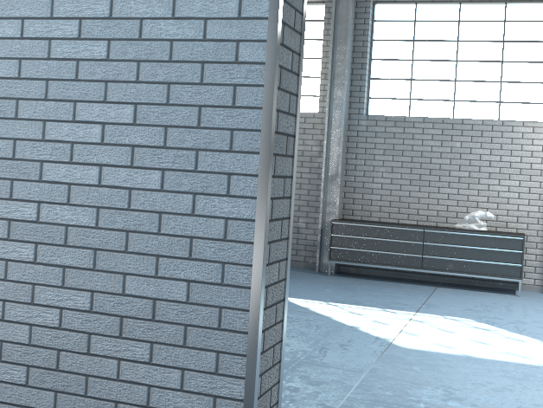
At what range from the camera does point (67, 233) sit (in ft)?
8.77

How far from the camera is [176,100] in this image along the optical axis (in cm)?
253

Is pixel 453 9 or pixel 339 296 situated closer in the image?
pixel 339 296

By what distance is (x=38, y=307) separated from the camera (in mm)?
2712

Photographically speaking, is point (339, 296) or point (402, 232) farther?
point (402, 232)

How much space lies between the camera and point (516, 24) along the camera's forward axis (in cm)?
929

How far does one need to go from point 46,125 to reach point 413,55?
7627mm

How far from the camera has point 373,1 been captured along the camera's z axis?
977cm

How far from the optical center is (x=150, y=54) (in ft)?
8.39

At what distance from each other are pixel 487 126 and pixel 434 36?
1.34m

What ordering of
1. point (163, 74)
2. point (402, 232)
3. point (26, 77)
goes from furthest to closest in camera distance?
point (402, 232), point (26, 77), point (163, 74)

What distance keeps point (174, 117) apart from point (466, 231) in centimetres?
682

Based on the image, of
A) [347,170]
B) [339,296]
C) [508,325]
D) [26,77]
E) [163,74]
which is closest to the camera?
[163,74]

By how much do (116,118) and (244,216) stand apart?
0.57 m

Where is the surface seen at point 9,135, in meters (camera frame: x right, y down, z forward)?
(-0.93, -0.24, 2.74)

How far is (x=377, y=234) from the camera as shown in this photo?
916cm

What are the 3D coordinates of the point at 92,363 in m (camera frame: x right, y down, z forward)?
(-0.61, 0.54, 2.65)

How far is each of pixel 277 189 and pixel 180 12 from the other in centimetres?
67

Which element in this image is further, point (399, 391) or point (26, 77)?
point (399, 391)

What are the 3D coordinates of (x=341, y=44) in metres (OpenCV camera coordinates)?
(0.89, -2.00, 9.56)

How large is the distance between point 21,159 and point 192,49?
2.46 ft

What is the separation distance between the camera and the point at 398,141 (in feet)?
31.4

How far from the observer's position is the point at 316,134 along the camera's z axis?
9903 mm
